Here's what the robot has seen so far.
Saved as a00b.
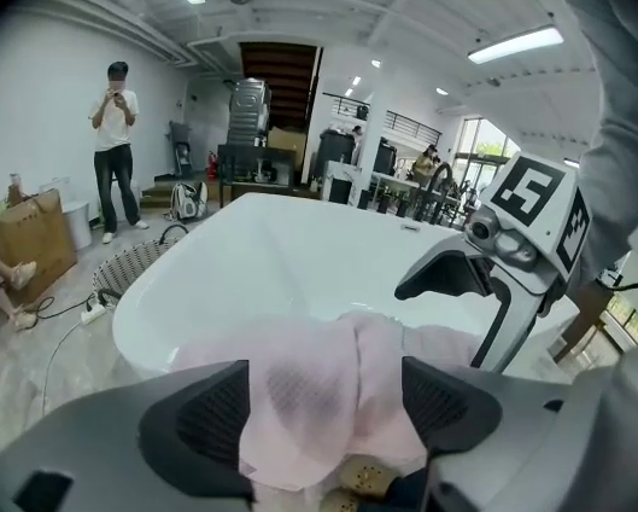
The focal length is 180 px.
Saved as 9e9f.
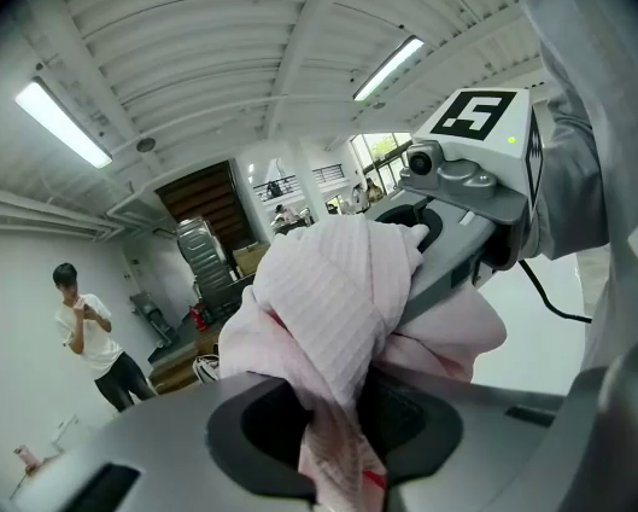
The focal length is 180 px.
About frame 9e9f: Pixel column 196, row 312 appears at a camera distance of 2.63 m.
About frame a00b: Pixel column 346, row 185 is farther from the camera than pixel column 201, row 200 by 0.56 m.
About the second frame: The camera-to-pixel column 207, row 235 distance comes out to 2.63 m.
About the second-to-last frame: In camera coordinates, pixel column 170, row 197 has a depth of 2.32 m.
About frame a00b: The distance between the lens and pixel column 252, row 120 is 2.50 m.
